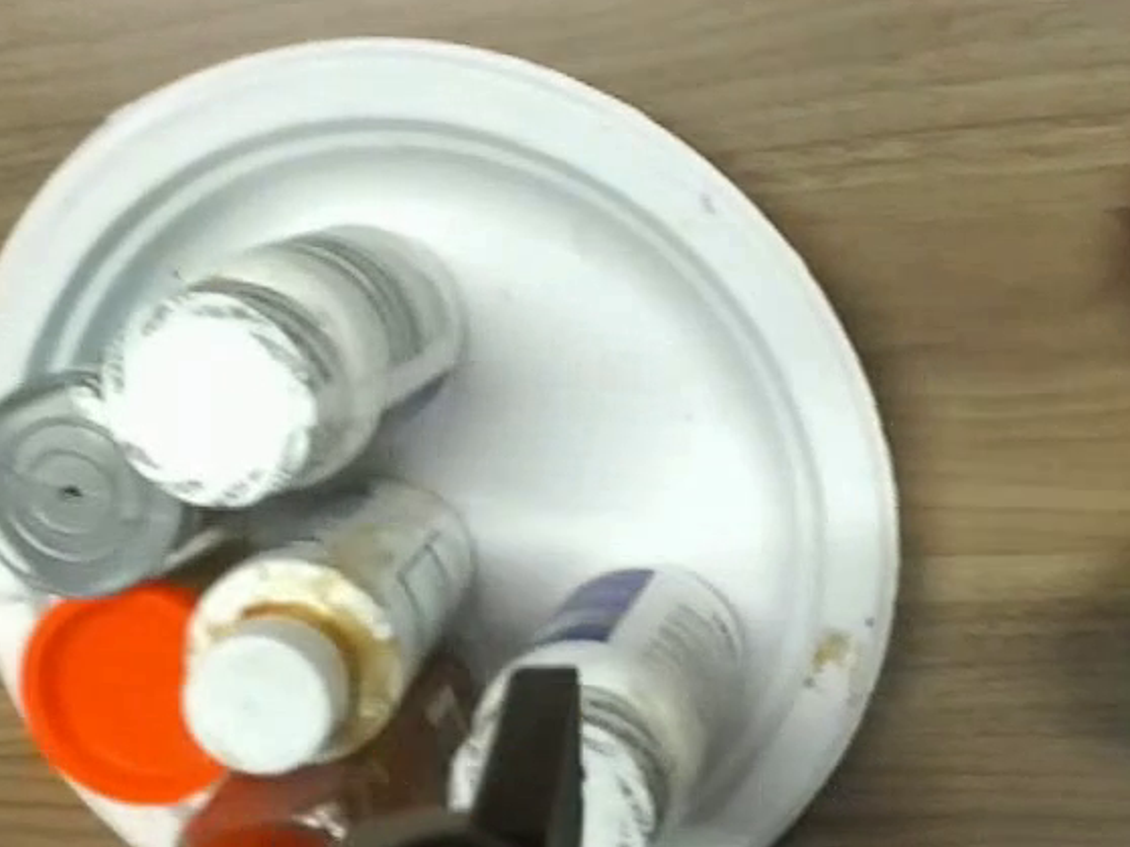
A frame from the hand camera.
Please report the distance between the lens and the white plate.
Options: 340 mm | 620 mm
340 mm
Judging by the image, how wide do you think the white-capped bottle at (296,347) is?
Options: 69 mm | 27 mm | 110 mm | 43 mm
43 mm
